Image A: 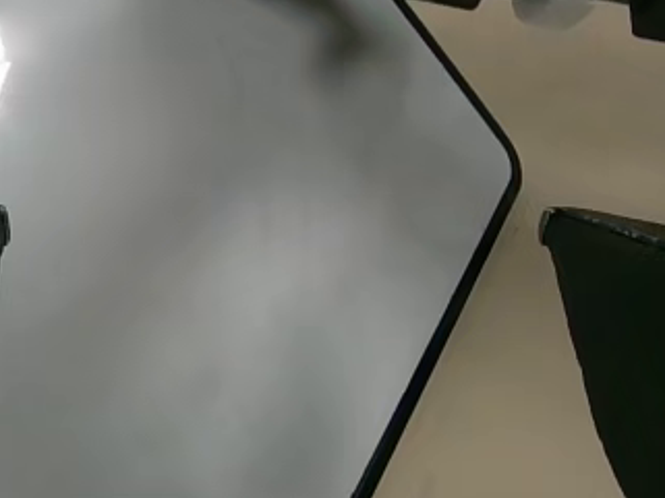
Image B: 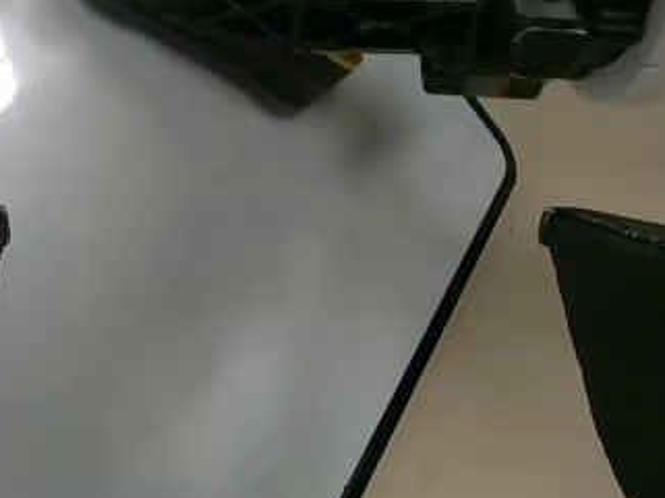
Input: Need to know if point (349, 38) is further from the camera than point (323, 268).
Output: No
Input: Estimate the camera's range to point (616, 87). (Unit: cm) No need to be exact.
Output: About 19 cm
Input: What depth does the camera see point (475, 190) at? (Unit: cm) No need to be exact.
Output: About 29 cm
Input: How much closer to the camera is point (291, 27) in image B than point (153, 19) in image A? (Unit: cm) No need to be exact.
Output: 4 cm
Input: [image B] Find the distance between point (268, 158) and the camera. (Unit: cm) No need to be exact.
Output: About 23 cm
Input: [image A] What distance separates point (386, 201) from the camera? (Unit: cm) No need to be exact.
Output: About 27 cm
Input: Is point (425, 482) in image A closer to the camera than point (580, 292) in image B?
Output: No
